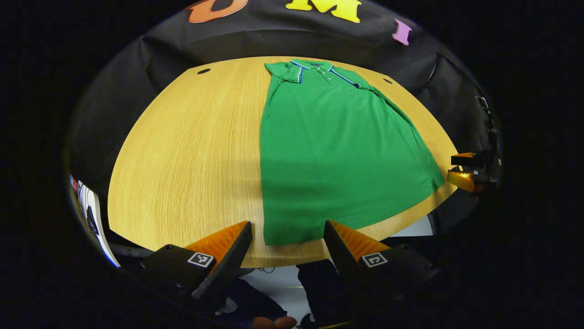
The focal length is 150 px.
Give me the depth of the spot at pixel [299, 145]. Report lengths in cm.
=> 19.8
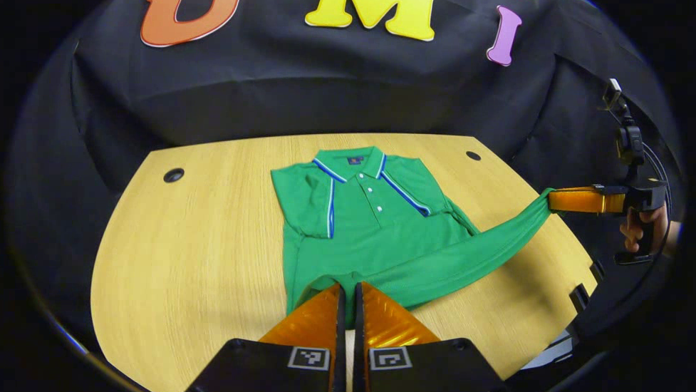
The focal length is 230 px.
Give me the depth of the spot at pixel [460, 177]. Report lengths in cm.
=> 50.2
